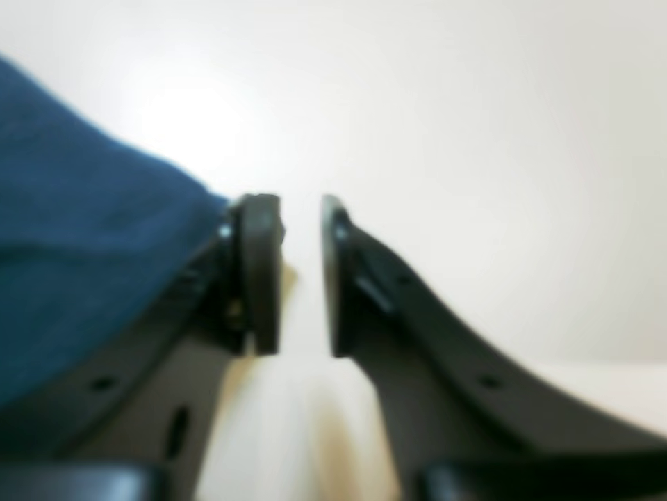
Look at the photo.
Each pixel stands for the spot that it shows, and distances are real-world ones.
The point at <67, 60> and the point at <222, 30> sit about 9 cm from each other.
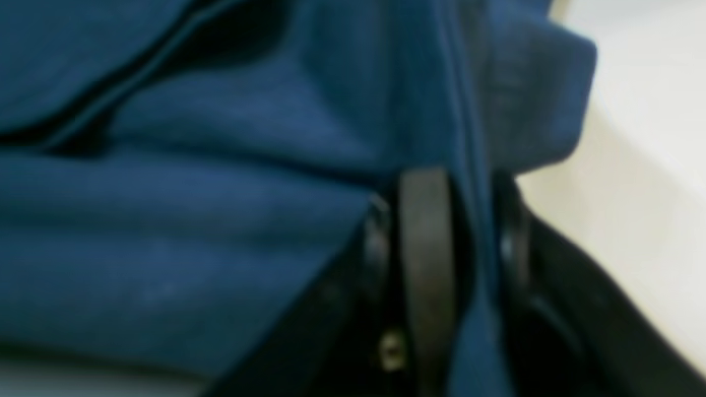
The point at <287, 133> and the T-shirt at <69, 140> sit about 5 cm from each other.
